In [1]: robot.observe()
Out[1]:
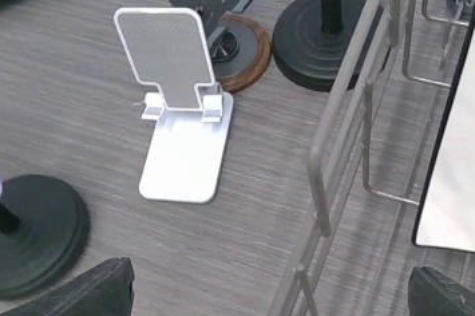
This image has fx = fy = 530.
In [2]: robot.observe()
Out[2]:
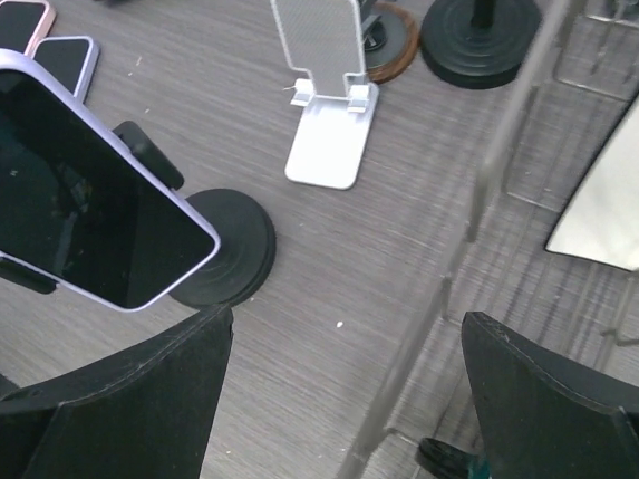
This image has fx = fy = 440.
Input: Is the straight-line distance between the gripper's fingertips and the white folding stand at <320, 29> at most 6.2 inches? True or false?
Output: False
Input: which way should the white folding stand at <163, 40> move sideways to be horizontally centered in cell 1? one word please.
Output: Right
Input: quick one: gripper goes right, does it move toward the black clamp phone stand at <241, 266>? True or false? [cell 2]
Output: False
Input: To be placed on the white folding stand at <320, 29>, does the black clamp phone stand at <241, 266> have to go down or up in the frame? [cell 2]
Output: Up
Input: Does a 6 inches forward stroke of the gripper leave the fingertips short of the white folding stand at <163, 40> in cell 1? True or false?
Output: True
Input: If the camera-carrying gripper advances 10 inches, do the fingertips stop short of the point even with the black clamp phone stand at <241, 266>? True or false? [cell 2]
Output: False
